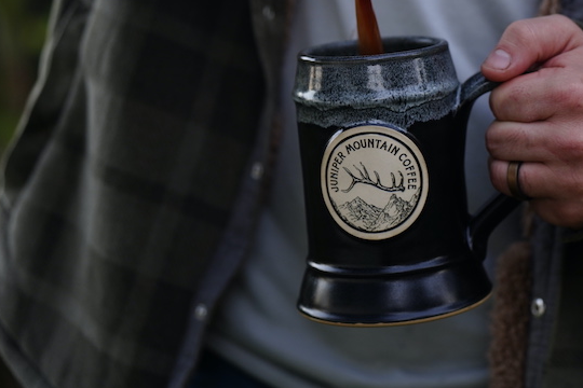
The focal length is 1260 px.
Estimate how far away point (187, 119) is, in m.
0.771
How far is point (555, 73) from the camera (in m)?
0.601
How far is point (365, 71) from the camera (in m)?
0.580
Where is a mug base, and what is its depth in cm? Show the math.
Pixel: (393, 293)
Edges: (298, 302), (490, 287)
Size in pixels = √((490 − 298)² + (302 − 287)²) = 193 px
Real size ≈ 9.3 cm
Depth = focal length × real size / size in pixels = 1260 × 9.3 / 193 = 60.7 cm
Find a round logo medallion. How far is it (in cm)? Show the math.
Pixel: (374, 181)
Edges: (357, 126), (390, 237)
Size in pixels = √((390 − 357)² + (237 − 126)²) = 116 px
Real size ≈ 5.4 cm
Depth = focal length × real size / size in pixels = 1260 × 5.4 / 116 = 58.7 cm
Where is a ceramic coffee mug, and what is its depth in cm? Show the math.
Pixel: (390, 185)
Edges: (385, 39), (401, 321)
Size in pixels = √((401 − 385)² + (321 − 39)²) = 282 px
Real size ≈ 13.4 cm
Depth = focal length × real size / size in pixels = 1260 × 13.4 / 282 = 59.9 cm
